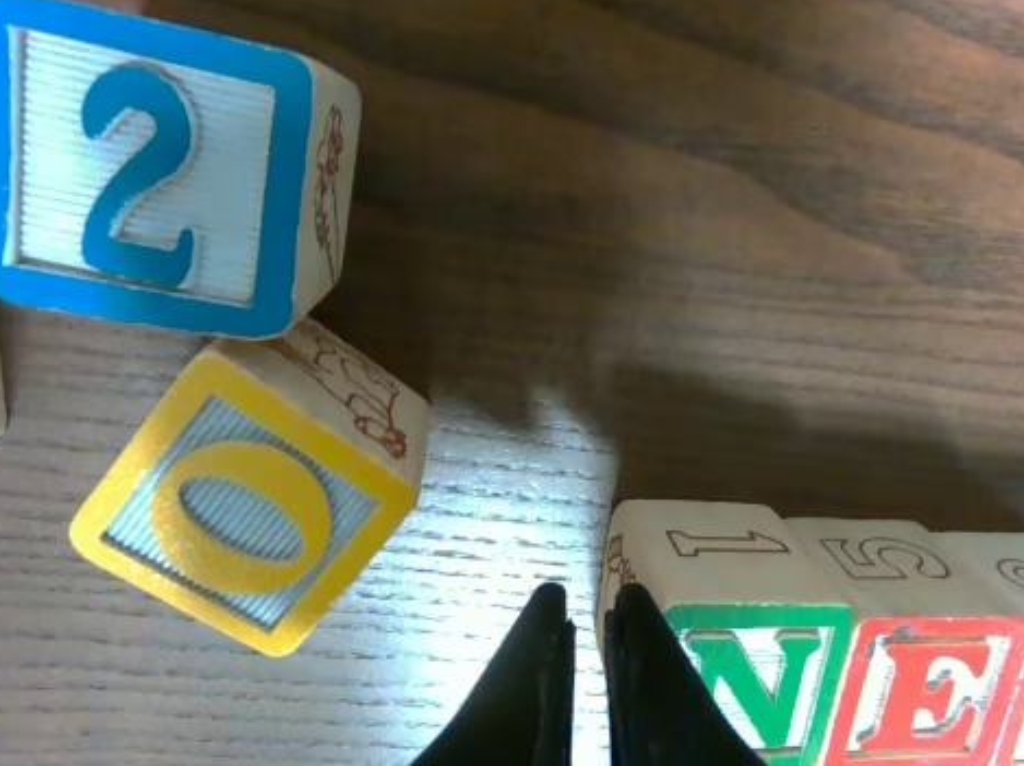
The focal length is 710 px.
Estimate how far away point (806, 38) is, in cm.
10.5
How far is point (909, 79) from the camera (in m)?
0.109
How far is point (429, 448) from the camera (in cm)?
11.5
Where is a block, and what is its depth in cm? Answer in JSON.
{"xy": [169, 132], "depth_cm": 6.9}
